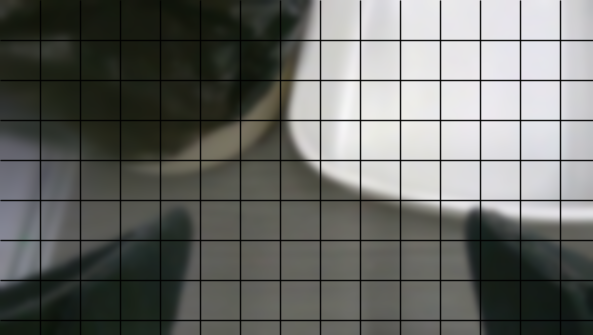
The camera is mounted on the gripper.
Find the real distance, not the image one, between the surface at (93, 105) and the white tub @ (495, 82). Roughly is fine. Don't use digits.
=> thirty-four centimetres
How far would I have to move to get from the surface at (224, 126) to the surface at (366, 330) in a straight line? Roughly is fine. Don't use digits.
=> nineteen centimetres
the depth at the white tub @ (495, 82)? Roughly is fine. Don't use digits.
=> forty-three centimetres
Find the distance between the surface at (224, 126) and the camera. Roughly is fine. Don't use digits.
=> thirty-four centimetres
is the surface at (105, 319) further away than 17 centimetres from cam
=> no
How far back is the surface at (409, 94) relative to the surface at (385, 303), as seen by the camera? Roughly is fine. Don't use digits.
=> eight centimetres
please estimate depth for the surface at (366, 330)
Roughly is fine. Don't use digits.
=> thirty-six centimetres
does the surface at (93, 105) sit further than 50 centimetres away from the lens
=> no
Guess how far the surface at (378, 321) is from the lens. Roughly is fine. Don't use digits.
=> thirty-six centimetres
